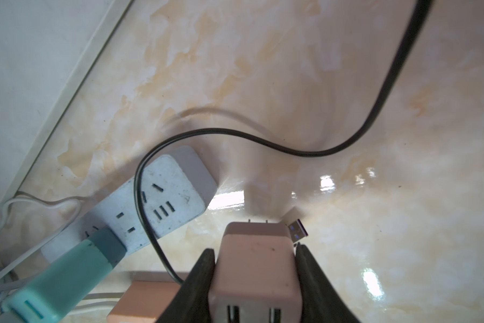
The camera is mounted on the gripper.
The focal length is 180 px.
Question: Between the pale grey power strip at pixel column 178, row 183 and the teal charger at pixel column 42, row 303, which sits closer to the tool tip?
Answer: the pale grey power strip

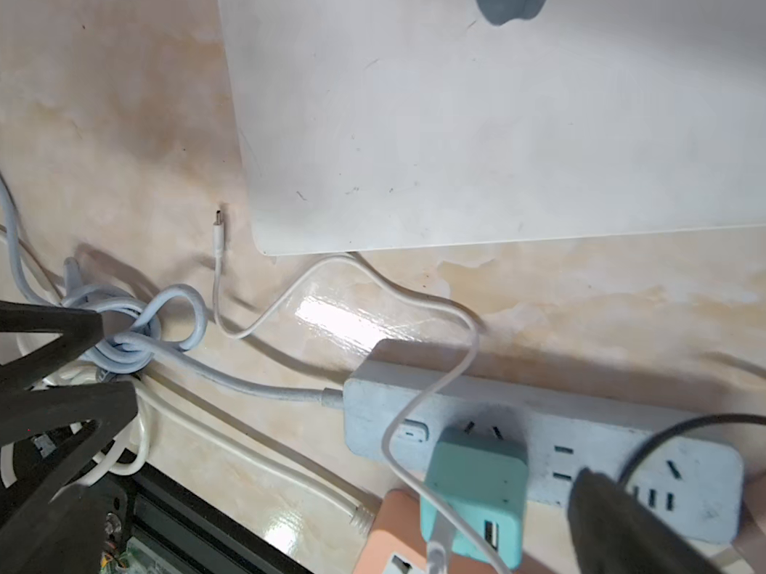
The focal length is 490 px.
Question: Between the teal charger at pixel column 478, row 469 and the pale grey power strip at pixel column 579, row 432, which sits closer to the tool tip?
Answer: the teal charger

